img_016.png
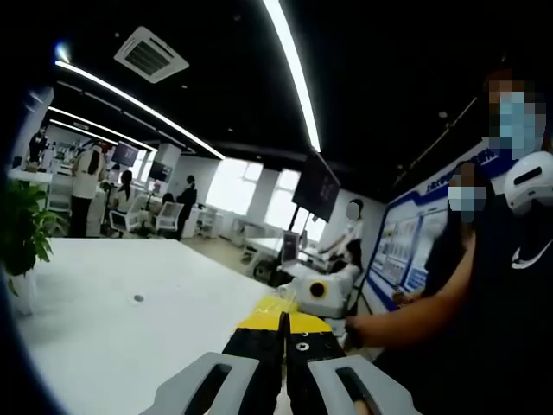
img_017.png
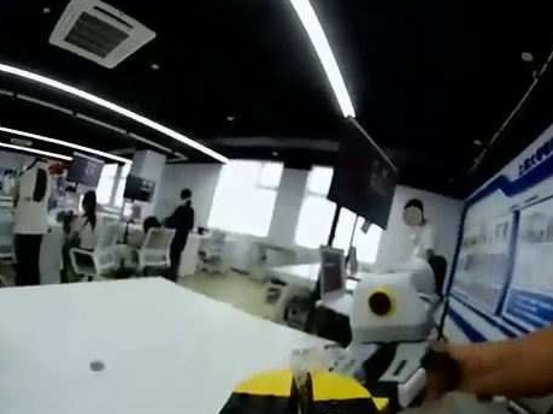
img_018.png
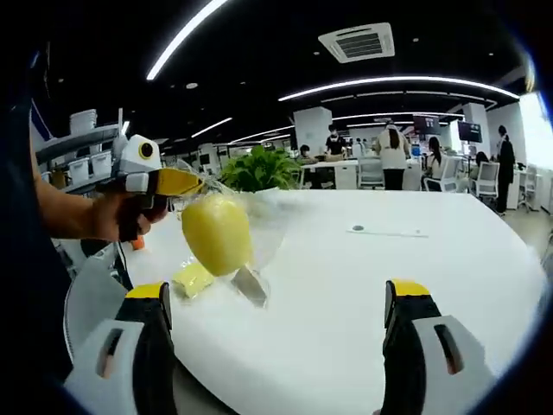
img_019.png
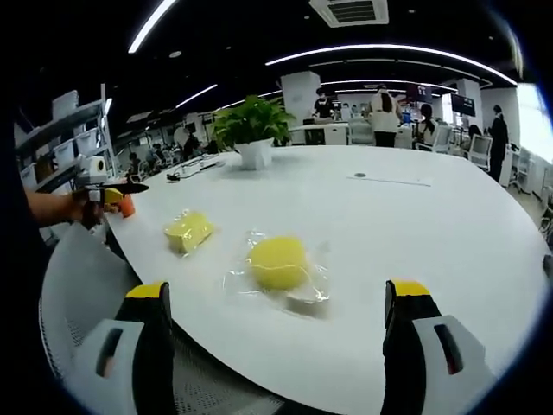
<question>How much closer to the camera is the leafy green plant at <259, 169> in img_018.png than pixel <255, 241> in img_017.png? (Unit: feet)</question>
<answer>14.2ft</answer>
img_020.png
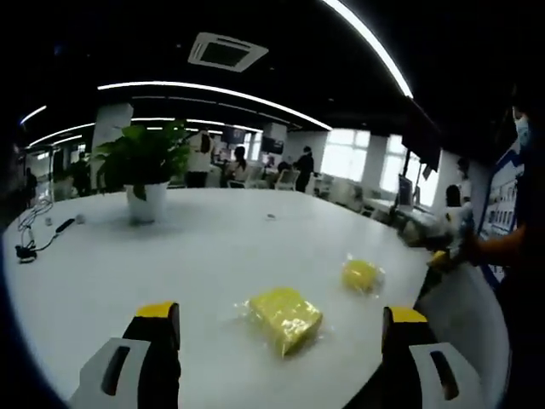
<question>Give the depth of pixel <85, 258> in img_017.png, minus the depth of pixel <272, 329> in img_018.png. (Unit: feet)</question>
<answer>5.7ft</answer>
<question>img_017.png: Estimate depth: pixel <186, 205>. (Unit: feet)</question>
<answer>~11.7ft</answer>
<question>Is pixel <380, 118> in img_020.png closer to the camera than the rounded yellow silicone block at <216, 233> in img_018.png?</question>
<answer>No</answer>
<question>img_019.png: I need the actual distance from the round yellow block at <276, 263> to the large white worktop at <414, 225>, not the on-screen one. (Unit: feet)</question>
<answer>~0.9ft</answer>
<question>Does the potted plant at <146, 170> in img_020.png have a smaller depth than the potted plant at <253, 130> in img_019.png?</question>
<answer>Yes</answer>
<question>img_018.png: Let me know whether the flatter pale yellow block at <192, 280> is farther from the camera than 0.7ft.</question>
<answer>Yes</answer>
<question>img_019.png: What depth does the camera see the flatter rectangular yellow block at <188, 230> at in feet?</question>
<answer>~1.1ft</answer>
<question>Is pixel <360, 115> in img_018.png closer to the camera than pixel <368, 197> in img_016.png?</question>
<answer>No</answer>
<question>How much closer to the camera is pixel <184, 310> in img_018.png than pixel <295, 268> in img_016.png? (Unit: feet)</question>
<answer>3.0ft</answer>
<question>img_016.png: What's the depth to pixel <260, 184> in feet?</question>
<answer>~16.9ft</answer>
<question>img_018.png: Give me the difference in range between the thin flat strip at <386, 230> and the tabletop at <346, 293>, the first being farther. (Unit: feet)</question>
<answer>~0.7ft</answer>
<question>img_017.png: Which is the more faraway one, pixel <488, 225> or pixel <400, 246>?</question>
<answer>Pixel <400, 246></answer>
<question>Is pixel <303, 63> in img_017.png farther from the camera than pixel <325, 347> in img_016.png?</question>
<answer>Yes</answer>
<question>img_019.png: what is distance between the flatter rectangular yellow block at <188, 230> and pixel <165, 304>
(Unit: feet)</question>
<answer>~0.9ft</answer>
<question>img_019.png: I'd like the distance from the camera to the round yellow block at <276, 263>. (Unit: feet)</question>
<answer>~0.7ft</answer>
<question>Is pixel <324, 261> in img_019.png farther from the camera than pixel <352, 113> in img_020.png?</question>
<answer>No</answer>
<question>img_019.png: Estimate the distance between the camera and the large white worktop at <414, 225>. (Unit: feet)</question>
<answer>~0.9ft</answer>
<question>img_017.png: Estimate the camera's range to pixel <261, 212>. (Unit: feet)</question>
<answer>~17.3ft</answer>
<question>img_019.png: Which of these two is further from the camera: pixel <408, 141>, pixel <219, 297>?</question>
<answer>Pixel <408, 141></answer>
